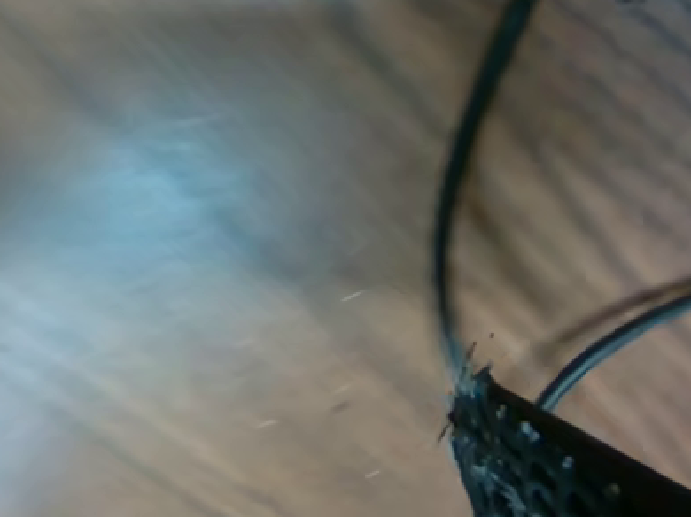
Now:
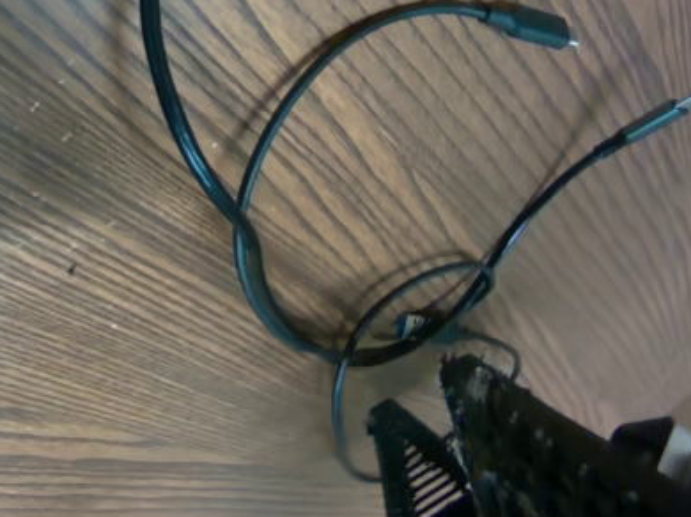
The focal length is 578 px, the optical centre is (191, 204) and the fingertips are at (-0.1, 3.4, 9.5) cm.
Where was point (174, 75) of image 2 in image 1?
[472, 259]
